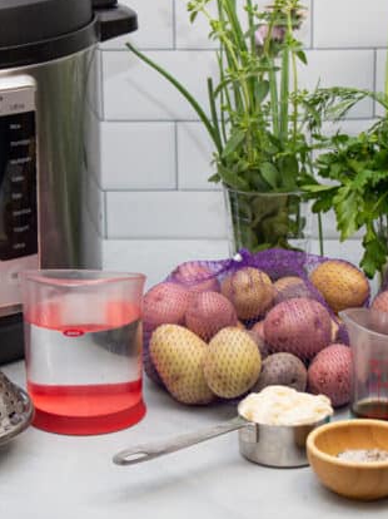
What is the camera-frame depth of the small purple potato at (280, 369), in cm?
177.1
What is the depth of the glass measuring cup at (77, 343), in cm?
177.5
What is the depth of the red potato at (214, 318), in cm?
180.1
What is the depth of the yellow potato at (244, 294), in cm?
182.2
